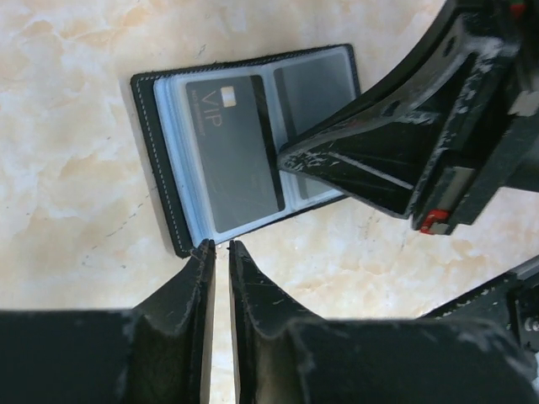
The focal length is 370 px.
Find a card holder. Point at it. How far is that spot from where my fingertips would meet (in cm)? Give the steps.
Where the fingertips would meet: pixel (221, 249), depth ≈ 14.9 cm
Card holder: pixel (266, 96), depth ≈ 22.1 cm
Ahead = object depth − fingertip depth = 22.1 − 14.9 = 7.2 cm
Right of the fingertips ≈ 2.7 cm
Down from the fingertips ≈ -8.4 cm
Distance = √(ahead² + right² + down²) = √(7.2² + 2.7² + (-8.4)²) = 11.4 cm
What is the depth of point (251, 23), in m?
0.225
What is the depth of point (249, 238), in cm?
23.4
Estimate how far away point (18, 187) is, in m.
0.181
